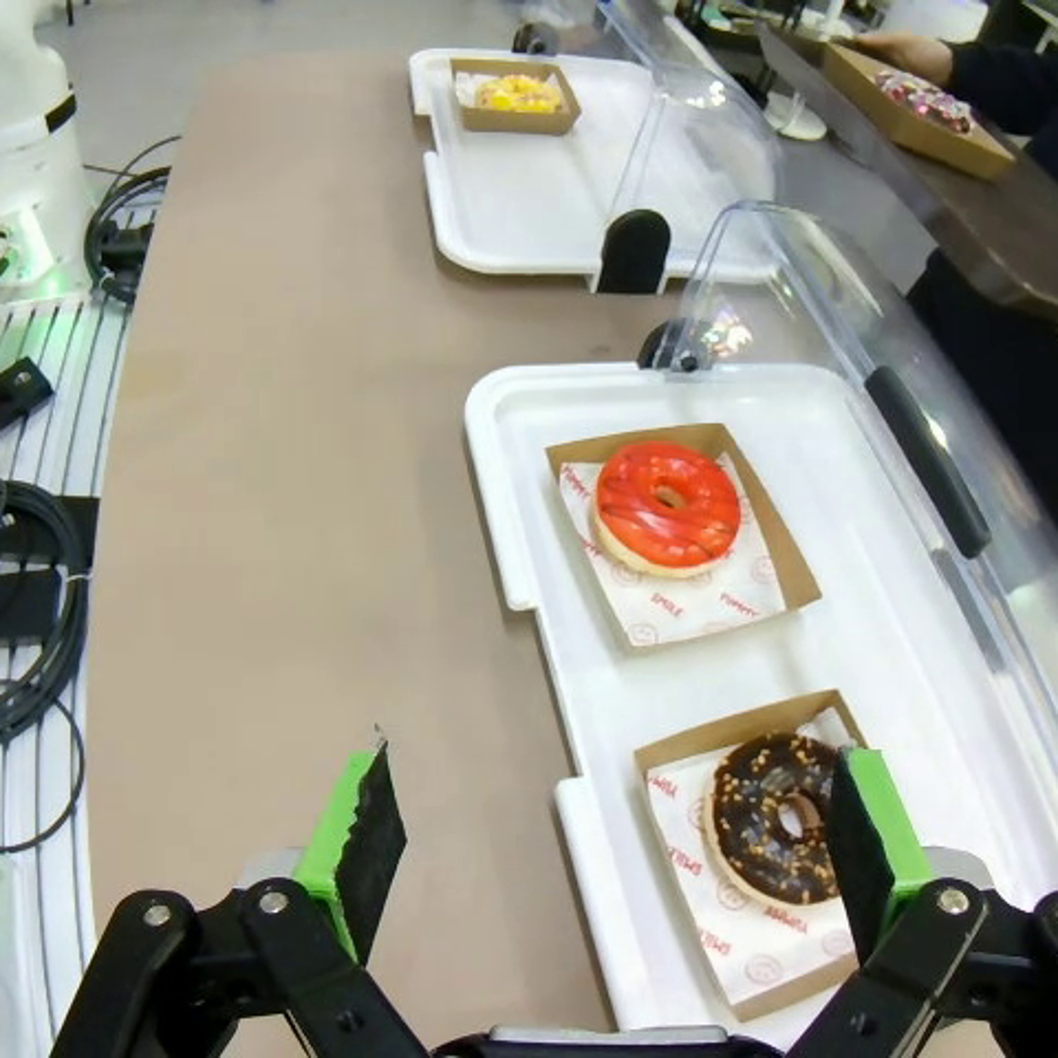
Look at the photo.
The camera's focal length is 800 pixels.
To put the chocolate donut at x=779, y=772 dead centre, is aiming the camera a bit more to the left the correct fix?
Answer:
no
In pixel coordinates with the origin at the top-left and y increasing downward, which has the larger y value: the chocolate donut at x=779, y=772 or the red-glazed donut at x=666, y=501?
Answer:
the chocolate donut
